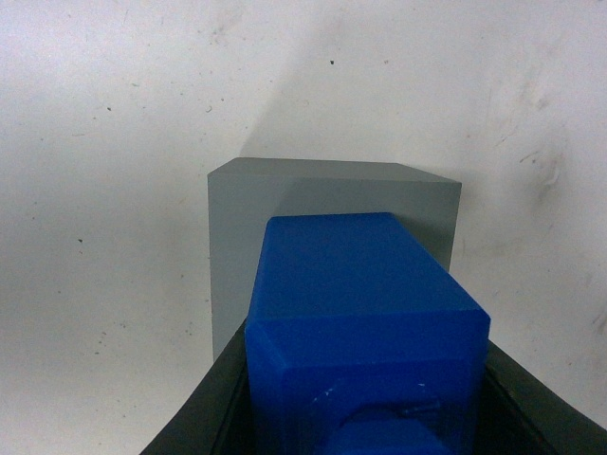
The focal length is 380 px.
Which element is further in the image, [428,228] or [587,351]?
[587,351]

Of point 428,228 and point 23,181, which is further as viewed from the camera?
point 23,181

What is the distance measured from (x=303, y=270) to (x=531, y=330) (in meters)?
0.23

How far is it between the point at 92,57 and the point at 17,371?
0.19 m

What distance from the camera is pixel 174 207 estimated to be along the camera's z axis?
0.679 ft

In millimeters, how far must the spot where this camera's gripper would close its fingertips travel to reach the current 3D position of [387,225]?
36

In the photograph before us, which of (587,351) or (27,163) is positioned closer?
(27,163)

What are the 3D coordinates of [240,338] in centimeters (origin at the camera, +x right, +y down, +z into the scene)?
(-1.4, 2.4, 8.5)

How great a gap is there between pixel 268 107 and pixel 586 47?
0.569 ft

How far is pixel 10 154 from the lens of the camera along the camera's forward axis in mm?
195

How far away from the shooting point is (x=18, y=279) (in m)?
0.21

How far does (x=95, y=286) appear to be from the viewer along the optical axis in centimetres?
21.6

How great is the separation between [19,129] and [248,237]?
0.15 metres

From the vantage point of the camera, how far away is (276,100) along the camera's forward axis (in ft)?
0.65

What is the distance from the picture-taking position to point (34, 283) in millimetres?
213

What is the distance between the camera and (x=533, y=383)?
71 millimetres

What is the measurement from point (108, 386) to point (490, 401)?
0.764 feet

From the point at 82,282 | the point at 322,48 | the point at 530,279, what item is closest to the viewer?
the point at 322,48

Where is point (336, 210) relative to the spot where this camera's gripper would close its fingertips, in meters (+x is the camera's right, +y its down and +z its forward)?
(0.004, -0.030, 0.034)

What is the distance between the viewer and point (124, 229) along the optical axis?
208 millimetres

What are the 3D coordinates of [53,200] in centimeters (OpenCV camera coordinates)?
(-13.5, -1.7, 20.2)

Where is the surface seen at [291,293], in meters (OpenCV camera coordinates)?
(-0.002, 0.012, 0.075)

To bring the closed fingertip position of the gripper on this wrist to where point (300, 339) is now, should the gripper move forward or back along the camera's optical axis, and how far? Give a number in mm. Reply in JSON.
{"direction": "back", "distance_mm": 35}

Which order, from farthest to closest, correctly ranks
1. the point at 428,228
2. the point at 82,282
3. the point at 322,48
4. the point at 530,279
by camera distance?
the point at 530,279
the point at 82,282
the point at 322,48
the point at 428,228

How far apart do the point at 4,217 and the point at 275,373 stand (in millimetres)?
211

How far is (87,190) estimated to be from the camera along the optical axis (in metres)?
0.20

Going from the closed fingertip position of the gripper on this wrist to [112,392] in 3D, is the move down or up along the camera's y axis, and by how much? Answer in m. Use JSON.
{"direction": "down", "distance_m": 0.078}
